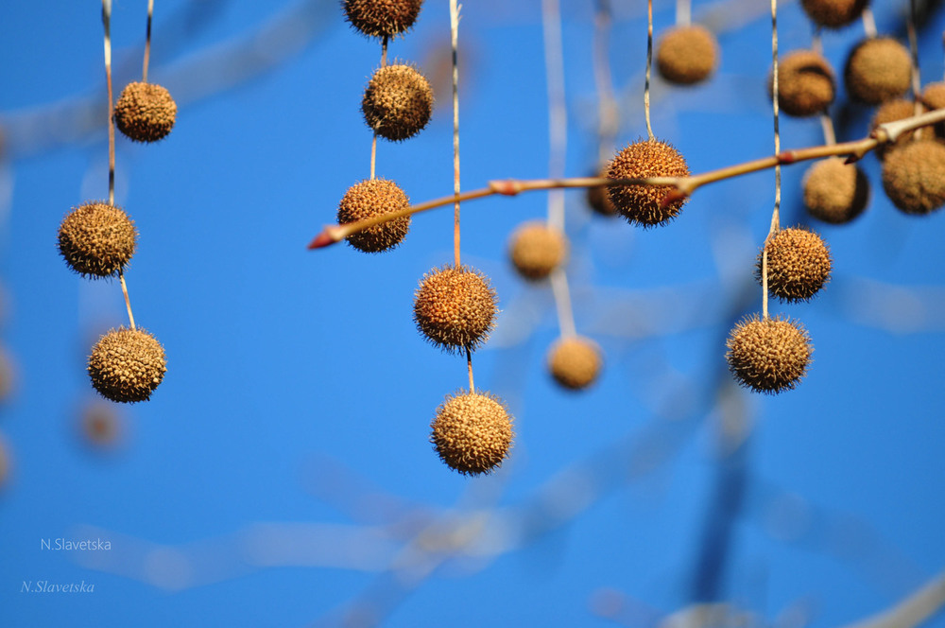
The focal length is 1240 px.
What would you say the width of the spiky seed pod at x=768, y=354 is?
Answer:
2.8 centimetres
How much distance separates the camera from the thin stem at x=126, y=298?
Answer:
42.9 centimetres
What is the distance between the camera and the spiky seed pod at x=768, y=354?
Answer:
40.7 centimetres
